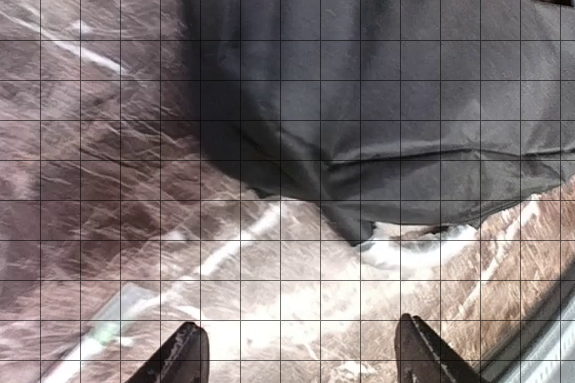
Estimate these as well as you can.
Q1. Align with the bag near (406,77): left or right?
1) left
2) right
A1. 2

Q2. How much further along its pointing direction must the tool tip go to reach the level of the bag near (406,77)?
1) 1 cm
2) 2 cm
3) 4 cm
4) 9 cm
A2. 4

